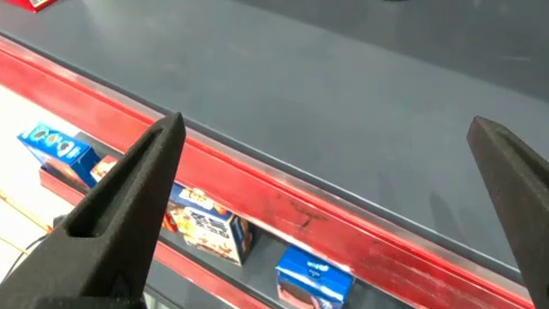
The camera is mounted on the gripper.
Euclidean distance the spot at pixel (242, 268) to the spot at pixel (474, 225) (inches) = 16.1
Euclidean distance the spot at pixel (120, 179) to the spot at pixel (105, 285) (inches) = 1.1
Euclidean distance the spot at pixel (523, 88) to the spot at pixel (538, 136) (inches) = 2.0
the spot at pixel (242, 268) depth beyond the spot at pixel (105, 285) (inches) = 19.9
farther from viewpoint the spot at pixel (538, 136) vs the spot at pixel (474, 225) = spot at pixel (538, 136)
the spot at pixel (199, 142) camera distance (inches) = 11.0
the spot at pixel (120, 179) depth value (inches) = 3.7
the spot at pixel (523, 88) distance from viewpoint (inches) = 11.9
